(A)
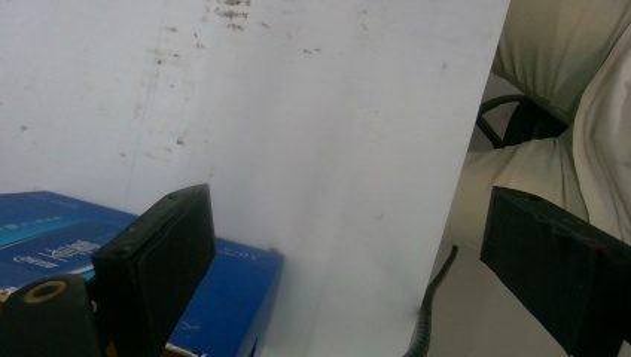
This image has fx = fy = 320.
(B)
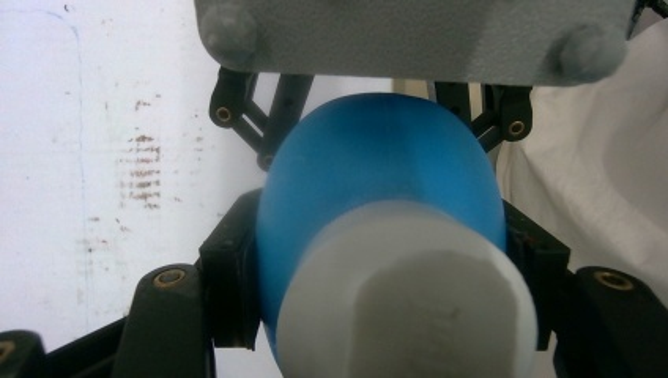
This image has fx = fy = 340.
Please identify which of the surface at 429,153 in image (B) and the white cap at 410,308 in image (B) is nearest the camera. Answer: The white cap at 410,308 in image (B)
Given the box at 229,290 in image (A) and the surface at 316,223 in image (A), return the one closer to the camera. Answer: The box at 229,290 in image (A)
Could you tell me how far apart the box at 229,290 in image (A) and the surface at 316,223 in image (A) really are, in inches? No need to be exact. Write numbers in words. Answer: Four inches
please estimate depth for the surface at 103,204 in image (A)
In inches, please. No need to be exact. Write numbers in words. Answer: Twelve inches
